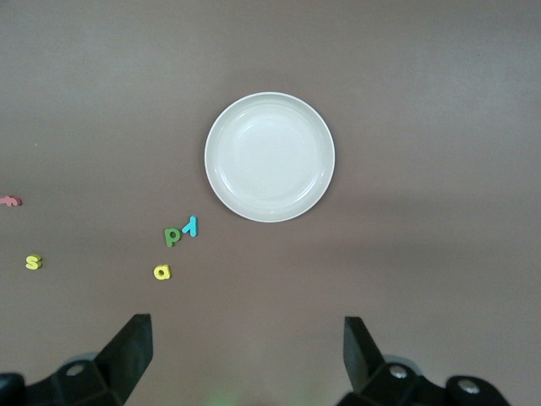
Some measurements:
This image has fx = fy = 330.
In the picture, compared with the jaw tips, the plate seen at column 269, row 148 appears higher.
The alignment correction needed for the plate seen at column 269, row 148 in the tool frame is 0.9 centimeters right and 10.6 centimeters up.
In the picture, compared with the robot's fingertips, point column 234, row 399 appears lower.
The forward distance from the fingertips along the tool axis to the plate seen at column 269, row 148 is 36.5 centimeters.
